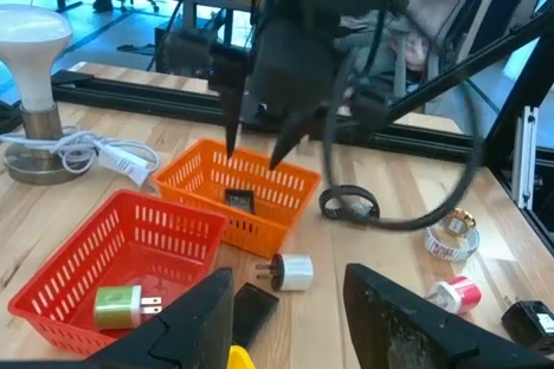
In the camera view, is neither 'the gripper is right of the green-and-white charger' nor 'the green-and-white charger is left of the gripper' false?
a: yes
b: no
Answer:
a
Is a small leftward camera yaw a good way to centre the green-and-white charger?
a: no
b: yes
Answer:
b
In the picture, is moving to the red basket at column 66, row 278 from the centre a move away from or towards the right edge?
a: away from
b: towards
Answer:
a
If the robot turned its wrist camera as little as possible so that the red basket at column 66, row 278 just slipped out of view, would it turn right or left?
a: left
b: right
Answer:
b
